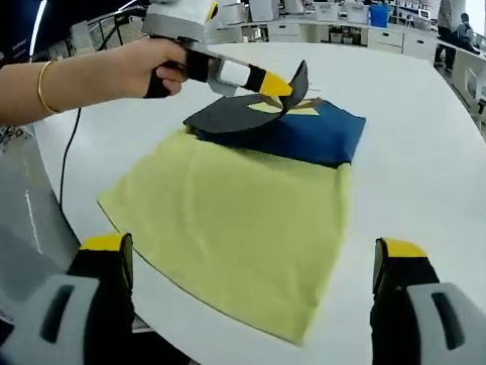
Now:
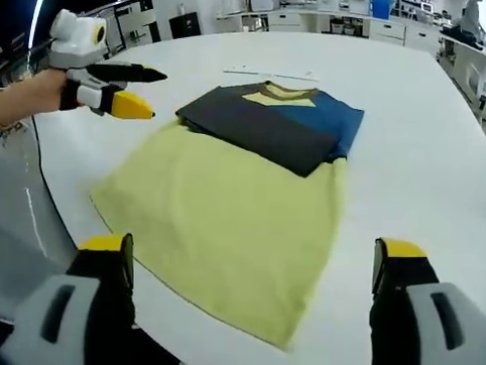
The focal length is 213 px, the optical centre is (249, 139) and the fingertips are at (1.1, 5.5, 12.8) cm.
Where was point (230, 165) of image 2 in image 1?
[239, 171]
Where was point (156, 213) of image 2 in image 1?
[167, 217]
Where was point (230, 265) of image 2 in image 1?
[241, 265]
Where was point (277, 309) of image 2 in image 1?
[289, 306]
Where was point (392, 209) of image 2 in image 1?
[395, 210]
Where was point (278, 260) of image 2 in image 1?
[288, 260]
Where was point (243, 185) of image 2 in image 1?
[252, 189]
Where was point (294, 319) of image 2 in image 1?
[307, 315]
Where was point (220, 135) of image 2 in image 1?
[227, 143]
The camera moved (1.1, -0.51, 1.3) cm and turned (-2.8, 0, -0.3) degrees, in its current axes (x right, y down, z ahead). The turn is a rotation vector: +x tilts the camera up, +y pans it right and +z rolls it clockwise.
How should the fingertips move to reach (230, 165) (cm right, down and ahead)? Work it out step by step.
Match in image 1: (239, 171)
Lens distortion: small
With the camera's turn undone = (239, 171) rotated by (2.8, 0, 0.3) degrees = (239, 160)
Disparity in x = 239 - 230 = 9 px, too small to triangulate
Depth: about 30.1 cm
Right of the camera = (x - centre x) * depth / focal length = (230 - 249) * 30.1 / 213 = -2.7 cm
Down from the camera = (y - centre y) * depth / focal length = (165 - 139) * 30.1 / 213 = 3.7 cm
From the fingertips = (right, down, depth) - fingertips = (-2.7, 3.7, 30.1) - (1.1, 5.5, 12.8) = (-3.8, -1.8, 17.3) cm
Between the fingers? no
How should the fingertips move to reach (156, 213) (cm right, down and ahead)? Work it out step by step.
Match in image 1: (167, 217)
Lens distortion: too large to triangulate
Depth: about 24.7 cm
Right of the camera: about -12.1 cm
Down from the camera: about 9.6 cm
From the fingertips = (right, down, depth) - fingertips = (-12.1, 9.6, 24.7) - (1.1, 5.5, 12.8) = (-13.2, 4.1, 11.9) cm
Between the fingers? no
